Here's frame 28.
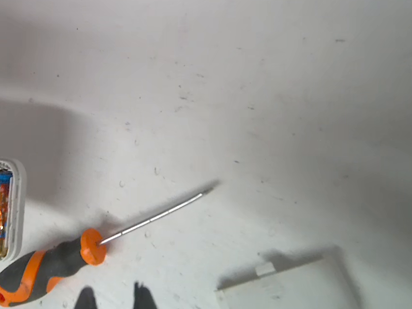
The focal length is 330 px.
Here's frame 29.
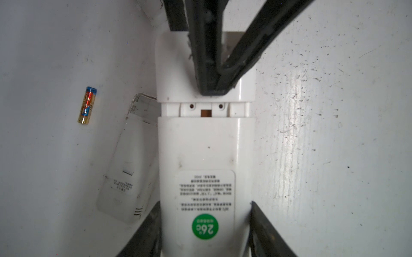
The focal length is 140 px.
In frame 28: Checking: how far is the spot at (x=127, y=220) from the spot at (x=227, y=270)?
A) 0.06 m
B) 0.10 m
A

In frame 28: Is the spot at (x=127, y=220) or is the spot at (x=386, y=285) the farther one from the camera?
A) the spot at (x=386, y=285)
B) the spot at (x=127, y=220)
B

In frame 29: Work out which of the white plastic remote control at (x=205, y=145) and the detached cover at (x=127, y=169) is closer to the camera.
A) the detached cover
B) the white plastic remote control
B

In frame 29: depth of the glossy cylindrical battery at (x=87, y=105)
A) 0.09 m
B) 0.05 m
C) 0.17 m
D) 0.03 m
C

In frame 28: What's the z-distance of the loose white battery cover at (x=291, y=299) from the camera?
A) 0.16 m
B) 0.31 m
A

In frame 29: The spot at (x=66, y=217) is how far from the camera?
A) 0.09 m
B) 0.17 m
B

